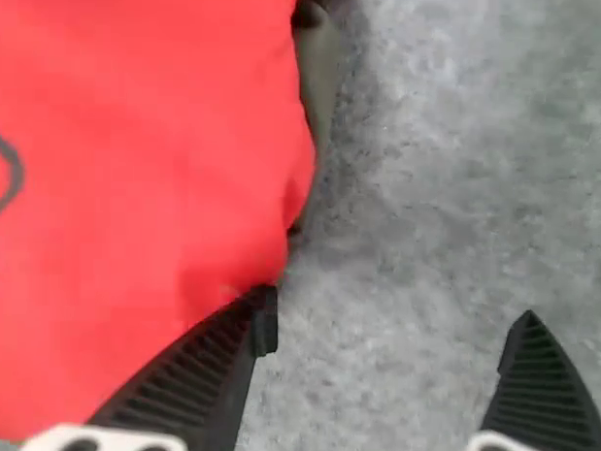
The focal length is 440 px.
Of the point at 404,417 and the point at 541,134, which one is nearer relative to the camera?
the point at 541,134

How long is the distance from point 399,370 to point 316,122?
0.099m

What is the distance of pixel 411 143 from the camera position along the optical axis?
0.150m

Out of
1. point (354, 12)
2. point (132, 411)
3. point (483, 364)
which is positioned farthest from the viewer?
point (483, 364)

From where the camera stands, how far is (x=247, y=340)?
11.0 cm

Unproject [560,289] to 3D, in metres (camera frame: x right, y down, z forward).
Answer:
(0.096, 0.024, 0.161)

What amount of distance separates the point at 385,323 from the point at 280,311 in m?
0.040

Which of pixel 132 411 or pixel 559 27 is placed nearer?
pixel 132 411

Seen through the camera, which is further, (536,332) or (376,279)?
(376,279)

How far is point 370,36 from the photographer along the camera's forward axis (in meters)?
0.143

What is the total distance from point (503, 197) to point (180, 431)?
12.8cm

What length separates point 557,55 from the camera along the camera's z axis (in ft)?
0.475

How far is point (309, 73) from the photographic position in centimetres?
13.0

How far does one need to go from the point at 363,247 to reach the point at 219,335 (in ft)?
0.223

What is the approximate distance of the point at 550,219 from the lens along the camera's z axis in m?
0.155

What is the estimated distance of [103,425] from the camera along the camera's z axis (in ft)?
0.252

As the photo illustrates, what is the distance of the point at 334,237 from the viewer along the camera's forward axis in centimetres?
15.6

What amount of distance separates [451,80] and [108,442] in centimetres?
13.9

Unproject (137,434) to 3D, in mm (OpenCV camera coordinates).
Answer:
(-27, 35, 73)

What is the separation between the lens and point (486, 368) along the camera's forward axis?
16.7cm

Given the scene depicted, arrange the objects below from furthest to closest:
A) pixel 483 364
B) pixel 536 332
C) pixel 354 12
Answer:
pixel 483 364 → pixel 354 12 → pixel 536 332

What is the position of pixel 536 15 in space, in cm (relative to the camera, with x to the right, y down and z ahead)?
(7.7, -6.9, 14.2)

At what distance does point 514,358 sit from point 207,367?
6.8 cm
